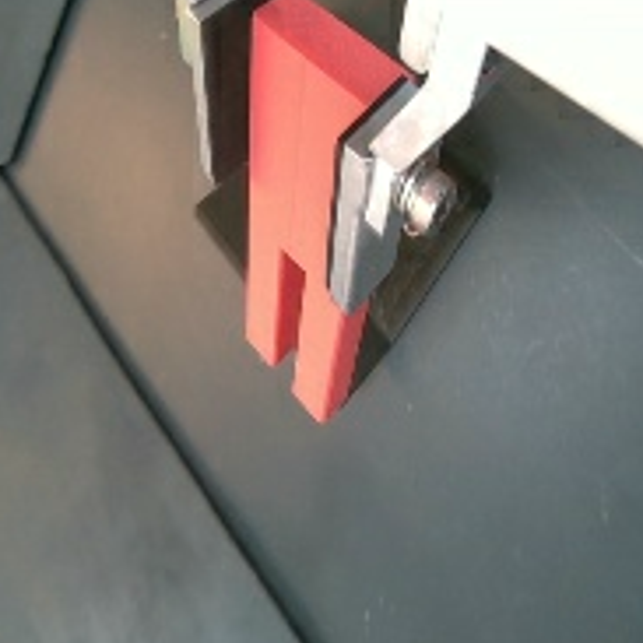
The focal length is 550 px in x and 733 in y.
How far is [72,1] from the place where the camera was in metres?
0.38

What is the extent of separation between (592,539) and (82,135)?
37.4 centimetres

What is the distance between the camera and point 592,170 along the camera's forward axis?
0.27m

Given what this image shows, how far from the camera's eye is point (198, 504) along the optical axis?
36.3 centimetres

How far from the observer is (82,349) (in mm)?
384

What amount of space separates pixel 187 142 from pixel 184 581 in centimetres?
21.4

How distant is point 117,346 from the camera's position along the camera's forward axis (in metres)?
0.39

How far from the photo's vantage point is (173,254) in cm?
36.6

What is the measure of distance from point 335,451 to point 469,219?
12.9 cm

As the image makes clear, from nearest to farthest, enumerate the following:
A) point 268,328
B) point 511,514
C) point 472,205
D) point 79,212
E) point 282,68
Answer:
point 282,68
point 268,328
point 472,205
point 511,514
point 79,212

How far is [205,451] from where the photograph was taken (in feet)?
1.23

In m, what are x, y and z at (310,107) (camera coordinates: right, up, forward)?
(-0.003, 0.037, 0.128)

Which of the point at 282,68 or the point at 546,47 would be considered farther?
the point at 282,68

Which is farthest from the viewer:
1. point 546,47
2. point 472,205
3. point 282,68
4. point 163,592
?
point 163,592

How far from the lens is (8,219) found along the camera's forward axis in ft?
1.34

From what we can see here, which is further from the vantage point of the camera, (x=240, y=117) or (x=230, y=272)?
(x=230, y=272)

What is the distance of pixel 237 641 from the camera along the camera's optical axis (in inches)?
13.42

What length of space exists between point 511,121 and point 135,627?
307mm

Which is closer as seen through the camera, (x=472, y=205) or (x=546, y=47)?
(x=546, y=47)

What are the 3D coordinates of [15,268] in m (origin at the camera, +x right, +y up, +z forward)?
(-0.233, 0.030, 0.396)

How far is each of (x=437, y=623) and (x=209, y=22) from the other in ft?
0.93

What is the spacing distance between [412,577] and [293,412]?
10.0cm

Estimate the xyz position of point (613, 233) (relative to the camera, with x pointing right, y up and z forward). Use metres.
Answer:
(0.134, 0.031, 0.267)
